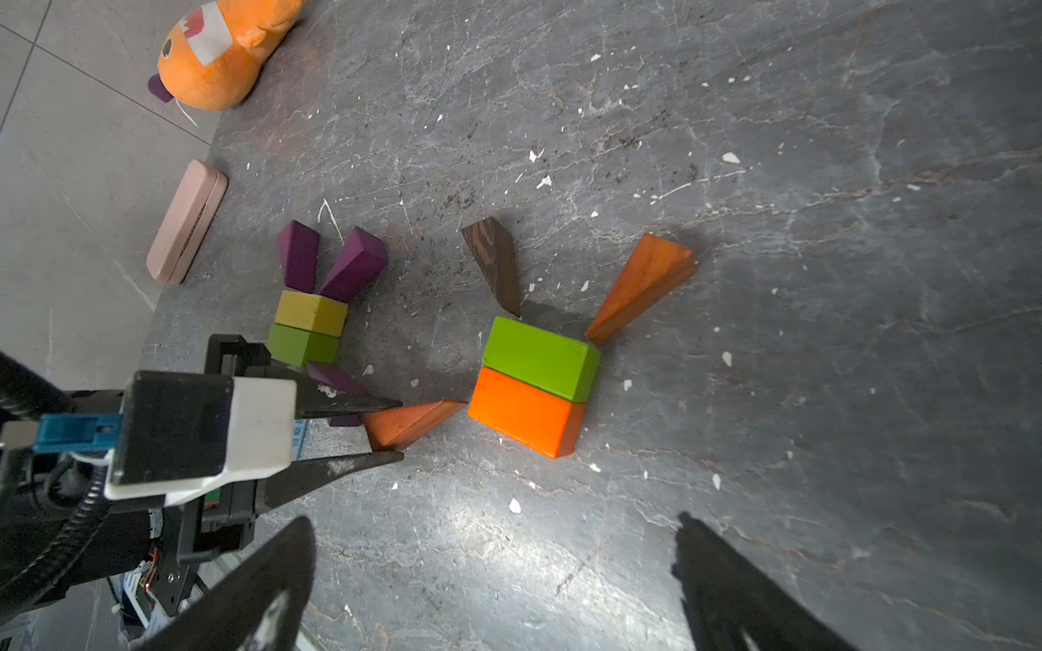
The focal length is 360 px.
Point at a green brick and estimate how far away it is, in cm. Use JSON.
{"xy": [301, 343], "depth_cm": 30.8}
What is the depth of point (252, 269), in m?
0.43
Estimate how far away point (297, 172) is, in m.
0.42
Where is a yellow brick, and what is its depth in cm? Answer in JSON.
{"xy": [311, 311], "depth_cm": 30.9}
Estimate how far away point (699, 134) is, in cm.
21.3
